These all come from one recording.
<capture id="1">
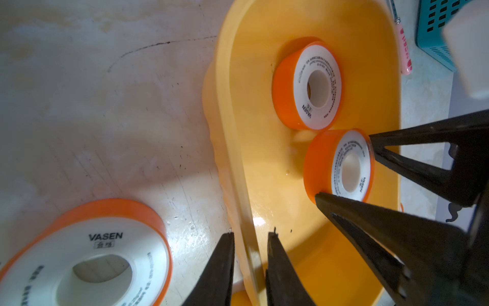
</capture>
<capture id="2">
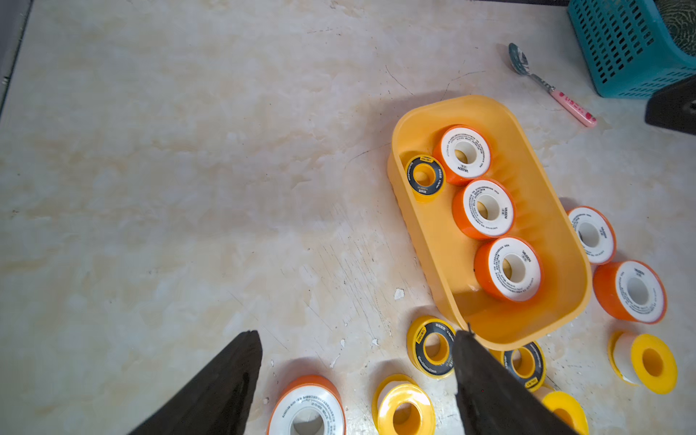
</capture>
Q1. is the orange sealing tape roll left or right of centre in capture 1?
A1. right

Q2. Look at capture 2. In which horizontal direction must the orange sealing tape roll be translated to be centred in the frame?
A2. left

